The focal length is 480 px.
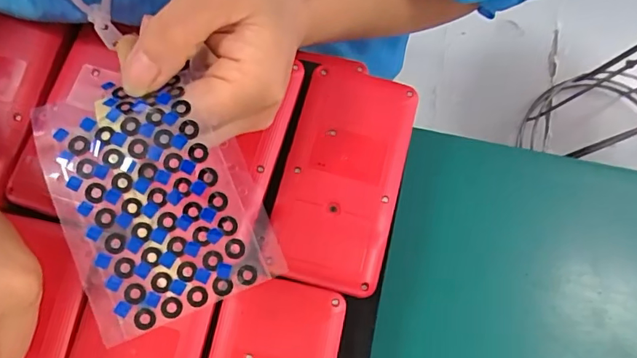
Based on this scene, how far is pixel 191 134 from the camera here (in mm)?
186

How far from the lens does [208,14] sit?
19.5 cm

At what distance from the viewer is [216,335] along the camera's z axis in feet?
0.79

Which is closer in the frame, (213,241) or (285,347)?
(213,241)

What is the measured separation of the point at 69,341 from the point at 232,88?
152 mm

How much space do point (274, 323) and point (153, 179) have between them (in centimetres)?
10.1

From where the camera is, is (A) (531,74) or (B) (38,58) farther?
(A) (531,74)

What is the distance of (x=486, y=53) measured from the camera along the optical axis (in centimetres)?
117.2

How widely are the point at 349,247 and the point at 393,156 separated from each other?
2.23 inches

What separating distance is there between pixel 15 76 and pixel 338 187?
191mm

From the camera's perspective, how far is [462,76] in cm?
114.7

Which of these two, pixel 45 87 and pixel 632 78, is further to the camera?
pixel 632 78

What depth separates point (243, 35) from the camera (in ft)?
0.66

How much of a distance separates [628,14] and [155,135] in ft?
5.45

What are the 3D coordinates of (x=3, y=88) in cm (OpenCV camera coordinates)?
(-17.4, -5.0, 26.8)

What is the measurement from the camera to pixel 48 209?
25.0 cm

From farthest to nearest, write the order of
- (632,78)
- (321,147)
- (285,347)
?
(632,78) → (321,147) → (285,347)

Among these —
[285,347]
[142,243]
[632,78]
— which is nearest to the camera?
[142,243]

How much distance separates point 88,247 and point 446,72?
1053mm

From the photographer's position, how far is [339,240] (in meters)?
0.25

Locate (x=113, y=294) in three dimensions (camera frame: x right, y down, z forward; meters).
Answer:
(-0.074, 0.042, 0.175)

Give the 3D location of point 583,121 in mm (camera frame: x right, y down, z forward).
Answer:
(654, -142, 1192)

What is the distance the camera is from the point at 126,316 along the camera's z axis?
0.17m
